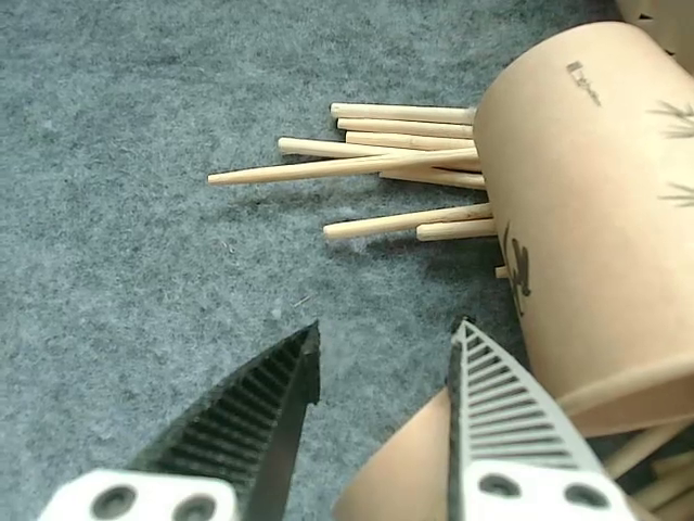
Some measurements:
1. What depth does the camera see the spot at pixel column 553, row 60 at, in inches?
5.2 inches.
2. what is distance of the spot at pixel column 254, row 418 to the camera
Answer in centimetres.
About 9.4 centimetres from the camera.
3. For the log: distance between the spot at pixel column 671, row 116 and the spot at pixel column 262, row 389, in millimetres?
I get 110 millimetres.
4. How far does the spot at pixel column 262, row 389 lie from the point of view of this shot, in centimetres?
It's 10.2 centimetres away.
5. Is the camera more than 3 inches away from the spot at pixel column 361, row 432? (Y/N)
Y
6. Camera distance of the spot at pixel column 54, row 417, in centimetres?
About 17.5 centimetres.
